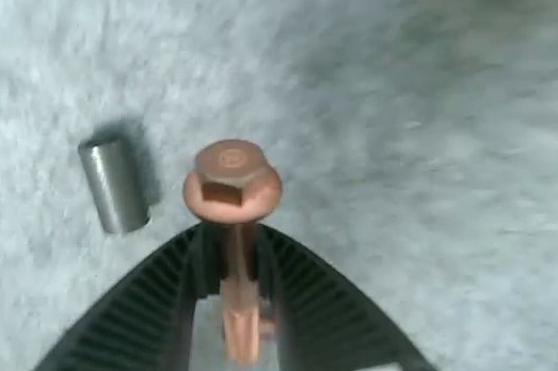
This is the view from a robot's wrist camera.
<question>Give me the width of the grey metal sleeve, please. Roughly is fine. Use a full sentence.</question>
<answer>The real width of the grey metal sleeve is roughly 17mm.</answer>
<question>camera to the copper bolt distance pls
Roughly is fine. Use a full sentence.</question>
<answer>By my estimate, the copper bolt is 108mm from the camera.</answer>
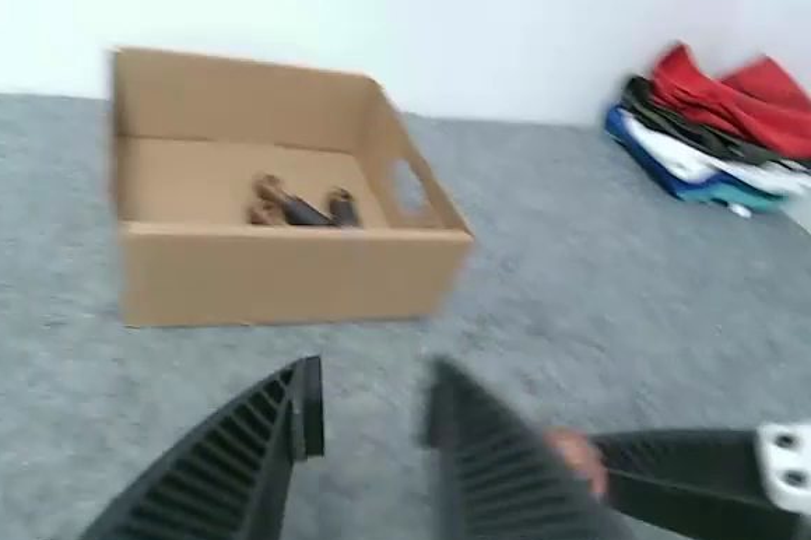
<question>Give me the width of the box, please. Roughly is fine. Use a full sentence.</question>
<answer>The real width of the box is roughly 205mm.</answer>
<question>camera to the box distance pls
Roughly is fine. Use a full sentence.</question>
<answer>By my estimate, the box is 463mm from the camera.</answer>
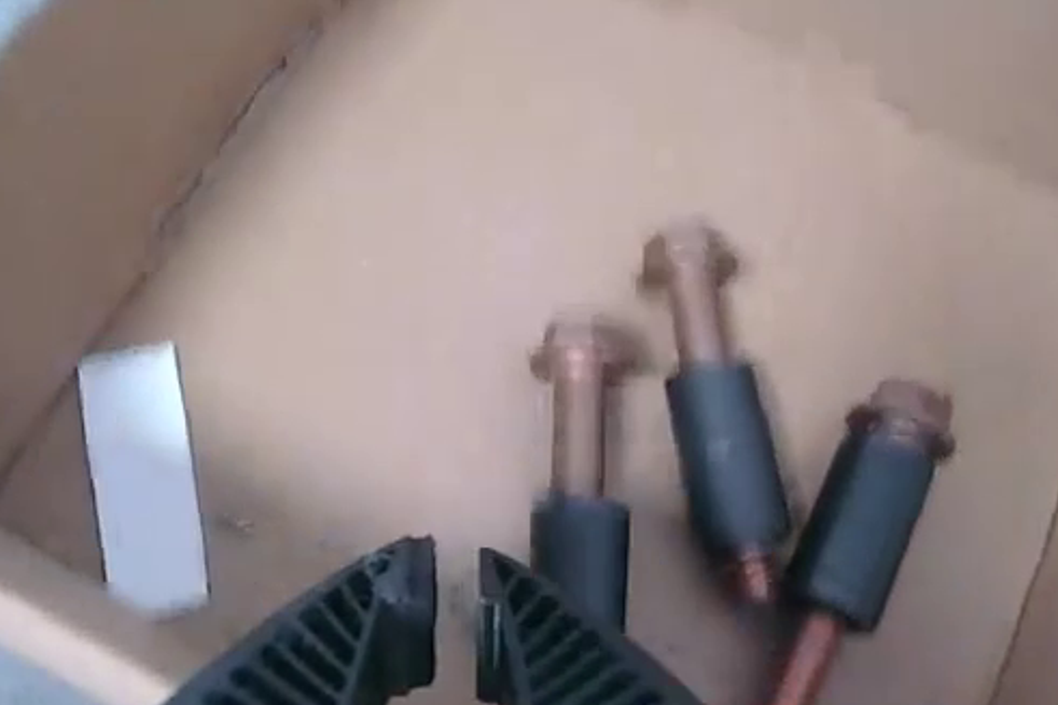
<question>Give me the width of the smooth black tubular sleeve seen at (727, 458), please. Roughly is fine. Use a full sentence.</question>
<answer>The real width of the smooth black tubular sleeve seen at (727, 458) is roughly 18mm.</answer>
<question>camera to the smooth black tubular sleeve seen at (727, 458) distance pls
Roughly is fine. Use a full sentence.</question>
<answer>By my estimate, the smooth black tubular sleeve seen at (727, 458) is 178mm from the camera.</answer>
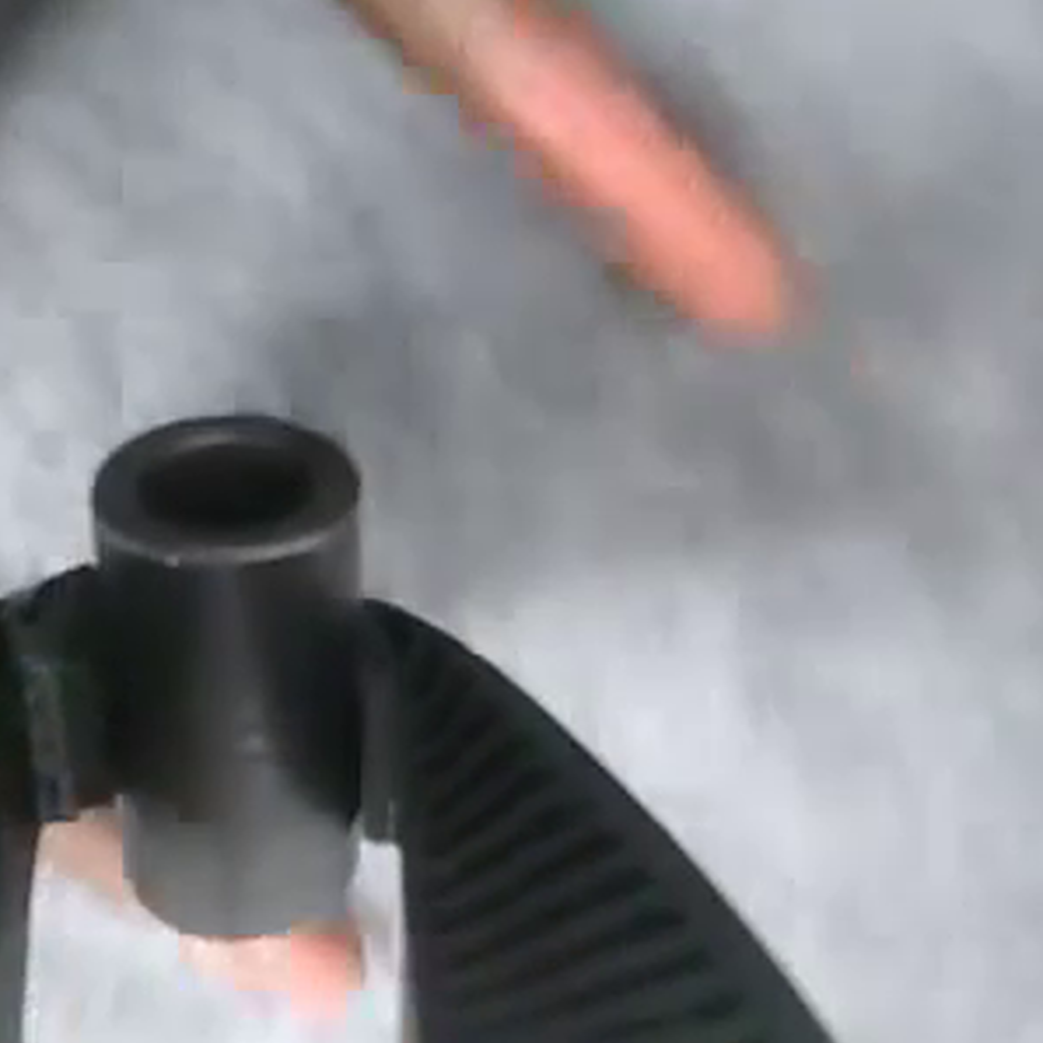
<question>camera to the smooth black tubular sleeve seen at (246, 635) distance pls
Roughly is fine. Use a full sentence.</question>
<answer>By my estimate, the smooth black tubular sleeve seen at (246, 635) is 108mm from the camera.</answer>
